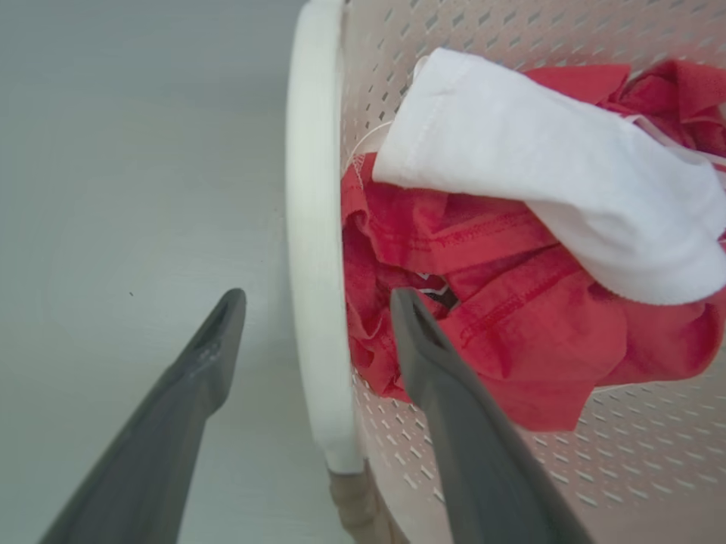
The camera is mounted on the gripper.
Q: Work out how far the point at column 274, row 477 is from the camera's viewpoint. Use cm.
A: about 20.9 centimeters
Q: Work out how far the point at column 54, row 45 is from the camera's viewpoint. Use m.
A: about 0.236 meters
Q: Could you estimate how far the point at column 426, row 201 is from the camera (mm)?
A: about 169 millimeters
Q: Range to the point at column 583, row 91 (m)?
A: about 0.194 meters
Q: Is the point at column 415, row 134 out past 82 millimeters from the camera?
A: yep
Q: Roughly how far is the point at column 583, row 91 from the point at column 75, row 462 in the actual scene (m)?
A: about 0.362 meters
